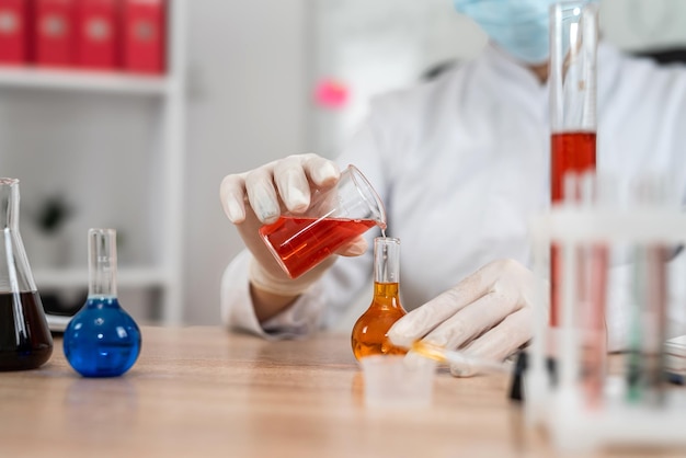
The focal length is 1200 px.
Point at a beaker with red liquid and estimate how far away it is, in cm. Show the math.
Pixel: (324, 224)
Endpoints: (274, 256), (375, 191)
Apparent span = √((375 - 274)² + (256 - 191)²) = 120 px
Real span ≈ 9.8 cm
Depth = focal length · real span / apparent span = 1200 · 9.8 / 120 = 98.0 cm
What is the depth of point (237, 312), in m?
1.270
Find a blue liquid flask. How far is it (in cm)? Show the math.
Pixel: (102, 318)
Endpoints: (101, 376), (102, 229)
Apparent span = √((102 - 101)² + (376 - 229)²) = 147 px
Real span ≈ 11.4 cm
Depth = focal length · real span / apparent span = 1200 · 11.4 / 147 = 93.1 cm
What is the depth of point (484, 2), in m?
1.301
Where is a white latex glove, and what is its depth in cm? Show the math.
Pixel: (476, 315)
Endpoints: (396, 344), (544, 293)
Apparent span = √((544 - 396)² + (344 - 293)²) = 157 px
Real span ≈ 13.0 cm
Depth = focal length · real span / apparent span = 1200 · 13.0 / 157 = 99.4 cm
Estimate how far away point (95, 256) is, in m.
0.928
